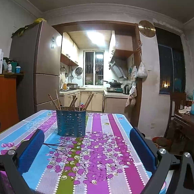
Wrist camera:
1. Let's figure out how wide the blue perforated utensil holder @ (x=71, y=123) is.
14.1 centimetres
2. Please identify which of the striped floral cloth @ (x=103, y=158) and the blue perforated utensil holder @ (x=71, y=123) is nearest the camera.
The striped floral cloth
